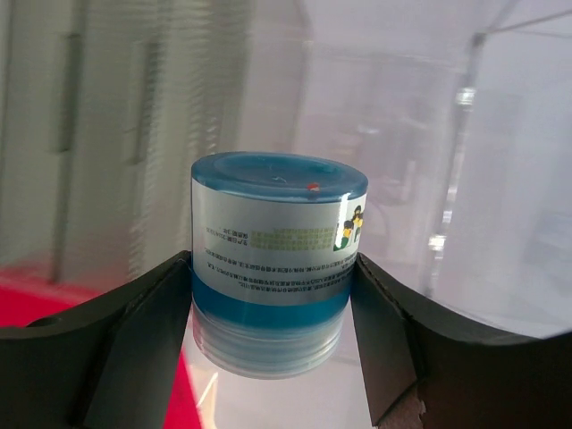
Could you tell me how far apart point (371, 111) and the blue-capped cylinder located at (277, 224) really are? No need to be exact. About 13 in, straight-line.
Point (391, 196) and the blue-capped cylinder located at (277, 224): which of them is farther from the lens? Point (391, 196), I'd say.
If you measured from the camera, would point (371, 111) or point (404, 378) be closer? Point (404, 378), I think.
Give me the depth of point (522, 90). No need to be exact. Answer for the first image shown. Point (522, 90) sits about 17 in away.
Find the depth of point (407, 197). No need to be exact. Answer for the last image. Roughly 19 in from the viewpoint.
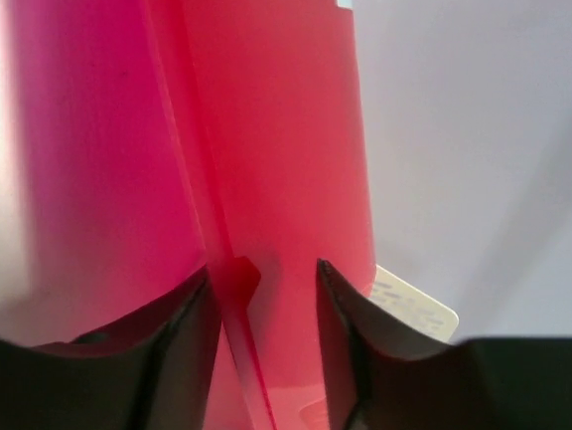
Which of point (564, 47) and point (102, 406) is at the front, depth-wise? Point (102, 406) is nearer the lens.
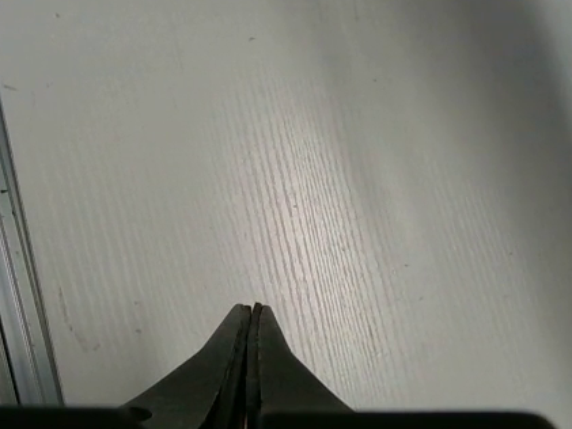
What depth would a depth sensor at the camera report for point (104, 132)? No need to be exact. 11 in from the camera.
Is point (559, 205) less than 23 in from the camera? yes
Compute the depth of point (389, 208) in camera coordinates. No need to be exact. The camera is 11 in from point (389, 208).
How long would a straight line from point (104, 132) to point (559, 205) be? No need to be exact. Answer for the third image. 10 in
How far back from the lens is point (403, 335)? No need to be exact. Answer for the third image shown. 11 in or so.
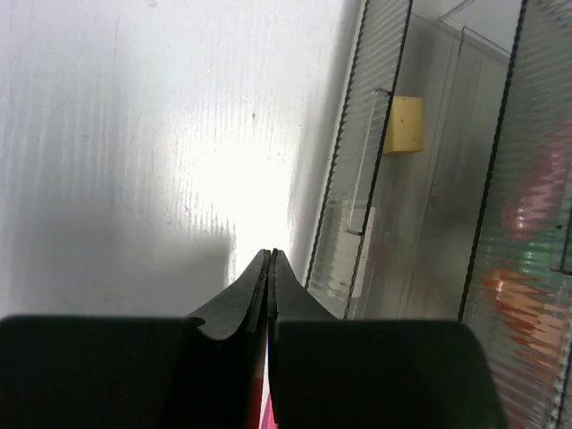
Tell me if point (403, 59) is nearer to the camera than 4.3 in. no
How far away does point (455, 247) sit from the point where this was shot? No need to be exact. Approximately 10 in.
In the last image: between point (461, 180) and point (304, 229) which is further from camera Point (461, 180) is further.
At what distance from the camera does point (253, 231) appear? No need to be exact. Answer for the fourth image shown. Roughly 8 in.
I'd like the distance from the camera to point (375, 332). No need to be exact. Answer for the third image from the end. 3 in.
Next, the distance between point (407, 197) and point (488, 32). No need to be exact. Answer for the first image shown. About 9 in, straight-line.
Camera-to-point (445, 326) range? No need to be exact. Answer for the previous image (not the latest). About 11 in.
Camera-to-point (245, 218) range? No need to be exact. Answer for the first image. Roughly 4 in from the viewpoint.
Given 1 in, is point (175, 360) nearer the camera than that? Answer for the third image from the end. no
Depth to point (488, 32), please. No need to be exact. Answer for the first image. The camera is 17 in from point (488, 32).
